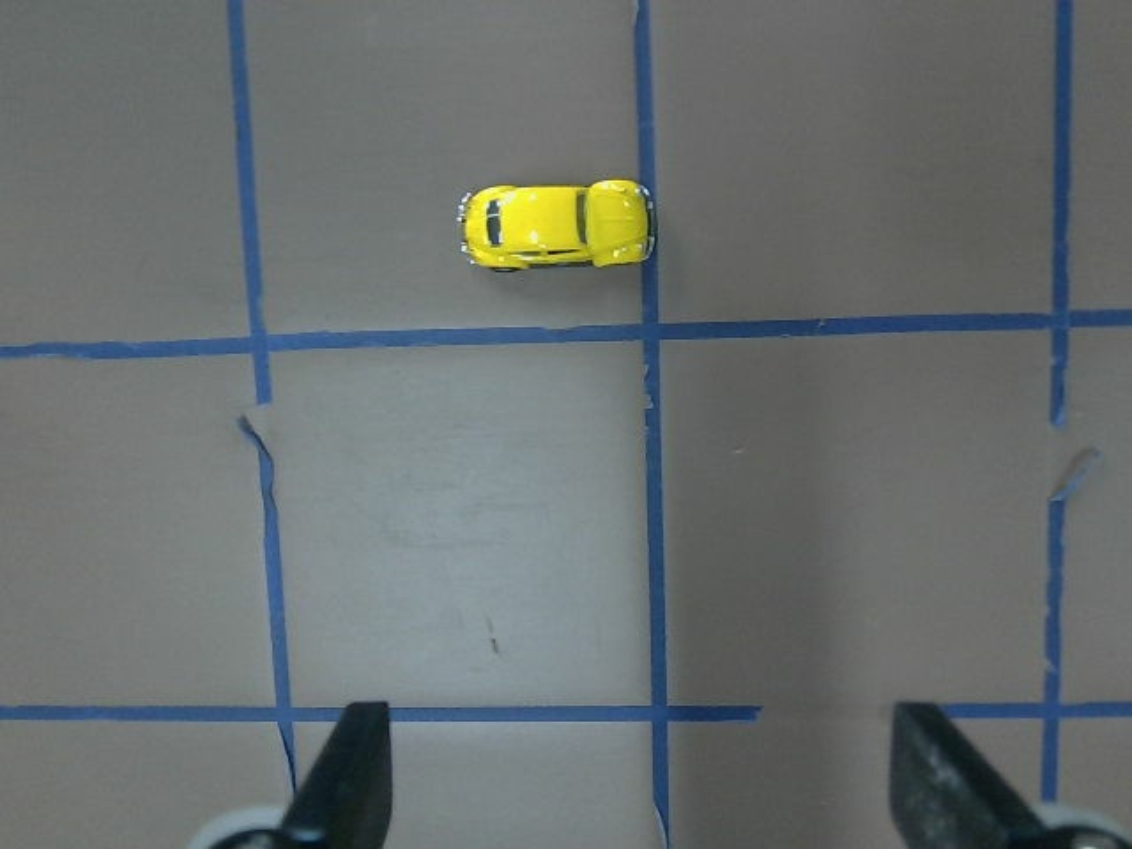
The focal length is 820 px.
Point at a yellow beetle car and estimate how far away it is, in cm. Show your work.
Position in the image: (517, 229)
Endpoints: (461, 231), (653, 219)
Size in the image = √((653 - 461)² + (231 - 219)²) = 192 px
Real size ≈ 10.9 cm
Distance from the camera = focal length · real size / size in the image = 820 · 10.9 / 192 = 46.6 cm
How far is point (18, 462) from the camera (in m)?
0.53
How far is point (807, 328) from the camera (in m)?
0.48
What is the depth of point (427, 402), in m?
0.51
